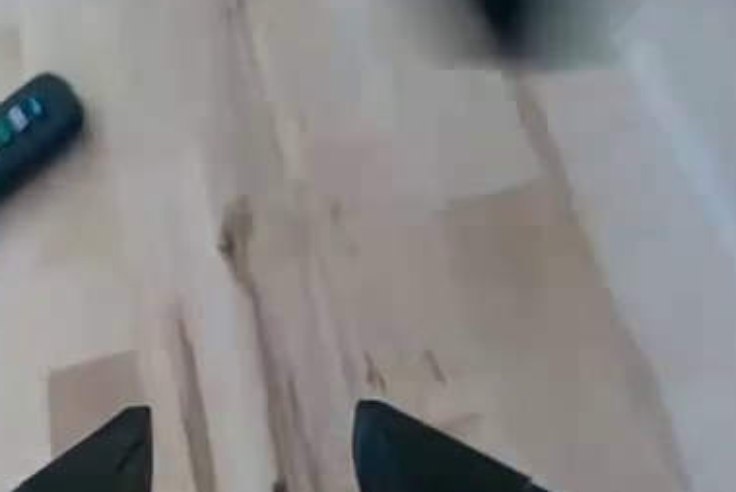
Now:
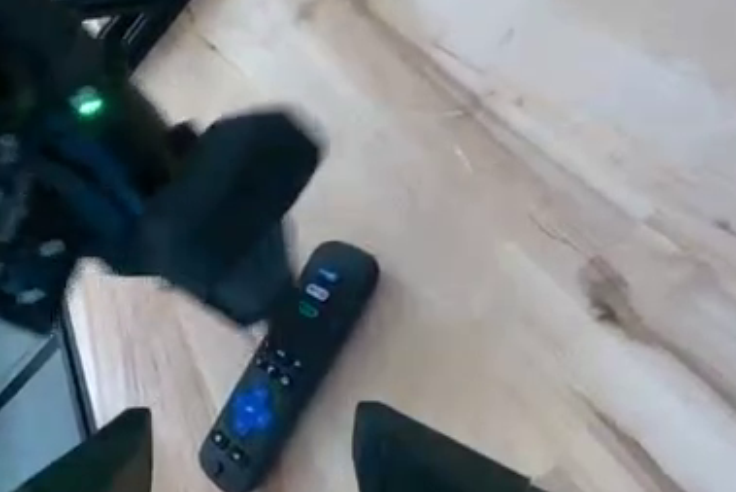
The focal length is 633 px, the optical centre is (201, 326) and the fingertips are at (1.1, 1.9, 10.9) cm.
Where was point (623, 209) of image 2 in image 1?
[284, 165]
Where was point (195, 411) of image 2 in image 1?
out of view
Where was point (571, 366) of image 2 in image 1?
[182, 278]
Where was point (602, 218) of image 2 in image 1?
[268, 165]
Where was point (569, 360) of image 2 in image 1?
[183, 273]
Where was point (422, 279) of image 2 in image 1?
[117, 149]
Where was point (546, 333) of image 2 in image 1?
[179, 243]
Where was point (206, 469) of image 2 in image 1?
out of view
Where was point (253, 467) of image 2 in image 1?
out of view
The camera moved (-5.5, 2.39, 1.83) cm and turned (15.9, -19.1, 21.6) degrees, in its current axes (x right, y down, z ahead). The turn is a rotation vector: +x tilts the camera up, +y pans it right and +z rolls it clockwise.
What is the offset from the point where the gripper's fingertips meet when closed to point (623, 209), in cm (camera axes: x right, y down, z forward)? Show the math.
Match in image 1: (284, 165)
Lens distortion: small
Without the rotation = (284, 165) rotated by (-15.9, 19.1, -21.6) degrees = (467, 274)
Parallax in x = 467 - 623 = -156 px
Pixels from centre = 467 - 201 = 266 px
Depth = (focal length · move right - pixels from centre · move ahead) / parallax = (633 · (-5.5) - 266 · 1.83) / (-156) = (-3481.5 - 486.78) / (-156) = -3968.28 / (-156) = 25.4 cm
Right of the camera ≈ 17.1 cm
Down from the camera ≈ -4.7 cm
Offset = (right, down, depth) - fingertips = (17.1, -4.7, 25.4) - (1.1, 1.9, 10.9) = (16.0, -6.6, 14.5) cm
Between the fingers? no
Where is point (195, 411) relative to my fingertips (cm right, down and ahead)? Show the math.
Match in image 1: out of view, so can't triangulate
Depth ≈ 37.3 cm
Right of the camera = (x - centre x) · depth / focal length = (195 - 201) · 37.3 / 633 = -0.4 cm
Down from the camera = (y - centre y) · depth / focal length = (411 - 326) · 37.3 / 633 = 5.0 cm
Offset = (right, down, depth) - fingertips = (-0.4, 5.0, 37.3) - (1.1, 1.9, 10.9) = (-1.5, 3.1, 26.4) cm
Between the fingers? no
